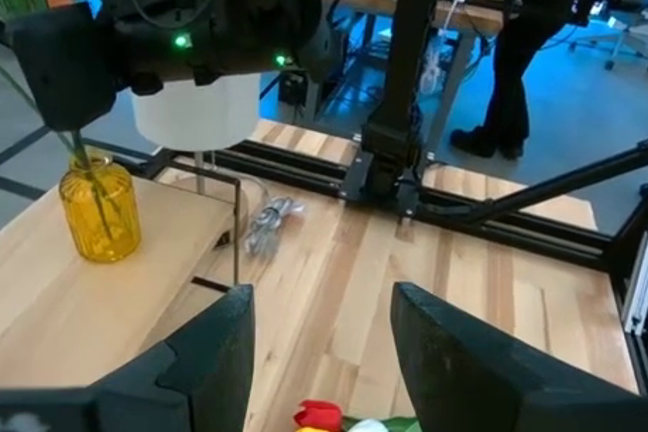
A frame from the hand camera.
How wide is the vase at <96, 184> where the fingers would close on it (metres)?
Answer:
0.058 metres.
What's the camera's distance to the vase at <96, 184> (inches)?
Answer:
15.1 inches.
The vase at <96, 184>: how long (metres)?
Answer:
0.096 metres.
